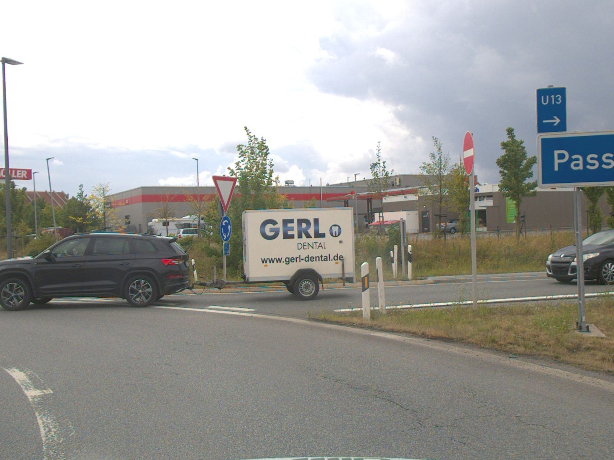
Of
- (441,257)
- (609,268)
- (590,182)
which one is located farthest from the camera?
(441,257)

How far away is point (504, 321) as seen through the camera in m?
9.93

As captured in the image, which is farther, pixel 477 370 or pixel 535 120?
pixel 535 120

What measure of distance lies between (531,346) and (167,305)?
28.6 ft

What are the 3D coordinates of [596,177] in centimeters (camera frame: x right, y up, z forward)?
(416, 72, 901)

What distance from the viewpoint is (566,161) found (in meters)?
9.11

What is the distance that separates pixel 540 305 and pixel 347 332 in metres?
4.27

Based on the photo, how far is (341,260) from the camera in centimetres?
1501

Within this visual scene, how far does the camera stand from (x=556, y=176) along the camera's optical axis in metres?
9.15

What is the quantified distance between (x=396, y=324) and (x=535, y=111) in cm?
377

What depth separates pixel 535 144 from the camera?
9.52m

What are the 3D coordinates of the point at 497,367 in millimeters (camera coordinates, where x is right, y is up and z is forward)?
(2097, -1442, 6918)

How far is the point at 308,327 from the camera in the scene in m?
10.3

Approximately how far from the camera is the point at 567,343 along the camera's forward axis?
8468 mm

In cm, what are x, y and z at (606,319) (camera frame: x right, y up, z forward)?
(453, -129, 948)

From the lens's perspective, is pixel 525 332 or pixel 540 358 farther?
pixel 525 332

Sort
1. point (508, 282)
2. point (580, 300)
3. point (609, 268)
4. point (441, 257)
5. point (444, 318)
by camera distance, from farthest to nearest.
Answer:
point (441, 257)
point (508, 282)
point (609, 268)
point (580, 300)
point (444, 318)

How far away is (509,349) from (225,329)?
451 cm

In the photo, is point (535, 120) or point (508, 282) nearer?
point (535, 120)

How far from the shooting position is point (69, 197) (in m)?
73.2

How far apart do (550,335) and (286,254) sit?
7295 millimetres

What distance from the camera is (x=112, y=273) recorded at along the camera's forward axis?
14149 millimetres

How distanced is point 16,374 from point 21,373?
0.06 m
